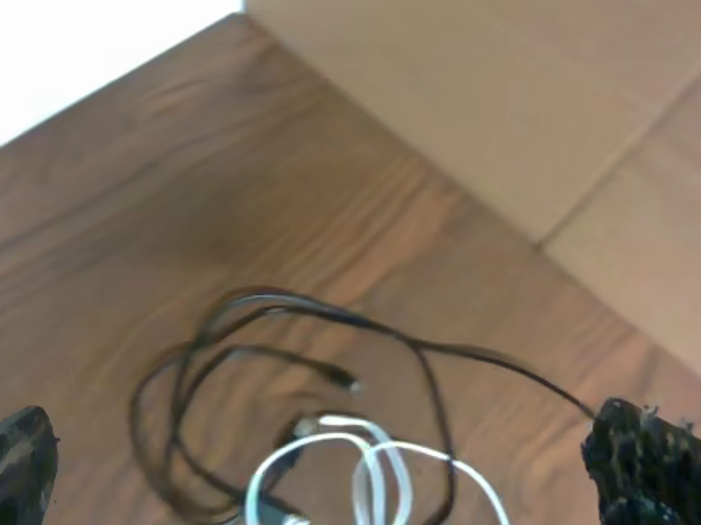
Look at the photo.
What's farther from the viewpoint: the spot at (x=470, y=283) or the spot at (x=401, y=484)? the spot at (x=470, y=283)
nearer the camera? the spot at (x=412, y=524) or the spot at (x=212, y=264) the spot at (x=412, y=524)
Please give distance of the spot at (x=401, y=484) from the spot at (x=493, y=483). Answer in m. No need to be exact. about 0.07 m
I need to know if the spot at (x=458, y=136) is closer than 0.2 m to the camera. no
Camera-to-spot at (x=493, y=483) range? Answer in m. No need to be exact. about 0.39 m
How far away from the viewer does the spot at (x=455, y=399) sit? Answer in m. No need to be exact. about 0.42 m
